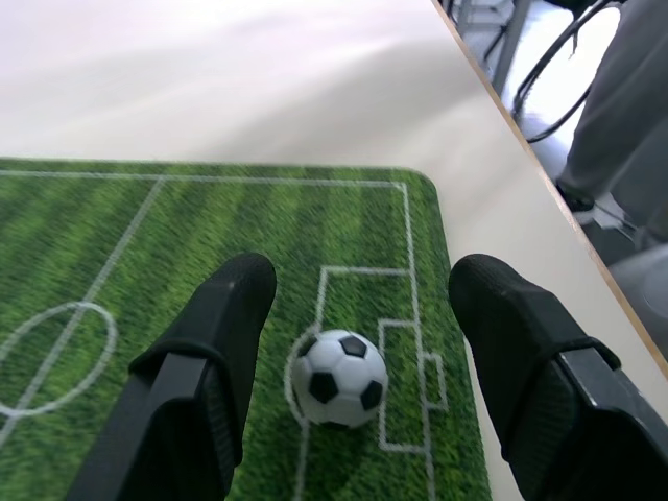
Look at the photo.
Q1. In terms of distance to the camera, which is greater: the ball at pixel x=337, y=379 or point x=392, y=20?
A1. I think point x=392, y=20.

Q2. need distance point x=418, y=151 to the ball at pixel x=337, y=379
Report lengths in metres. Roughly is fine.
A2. I get 0.13 metres.

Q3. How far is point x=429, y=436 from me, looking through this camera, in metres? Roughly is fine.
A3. Approximately 0.10 metres.

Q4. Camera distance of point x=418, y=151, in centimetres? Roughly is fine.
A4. I'd say 20 centimetres.

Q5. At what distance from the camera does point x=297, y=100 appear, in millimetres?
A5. It's roughly 250 millimetres from the lens.

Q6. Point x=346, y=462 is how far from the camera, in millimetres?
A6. The camera is 100 millimetres from point x=346, y=462.

